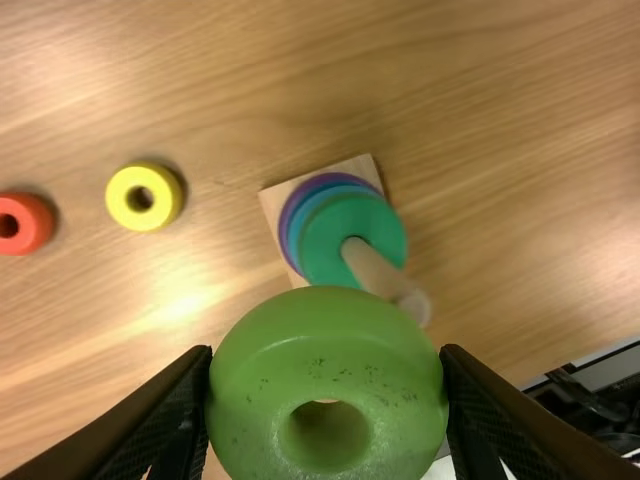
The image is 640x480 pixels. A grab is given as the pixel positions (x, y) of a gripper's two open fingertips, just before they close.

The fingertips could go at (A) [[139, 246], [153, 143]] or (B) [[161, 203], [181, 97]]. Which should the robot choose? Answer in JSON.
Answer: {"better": "A", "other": "finger_hits_object"}

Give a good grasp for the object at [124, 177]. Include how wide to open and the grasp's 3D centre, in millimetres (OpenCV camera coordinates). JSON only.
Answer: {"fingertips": [[133, 150], [164, 242]], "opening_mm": 67, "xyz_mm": [-123, -29, 275]}

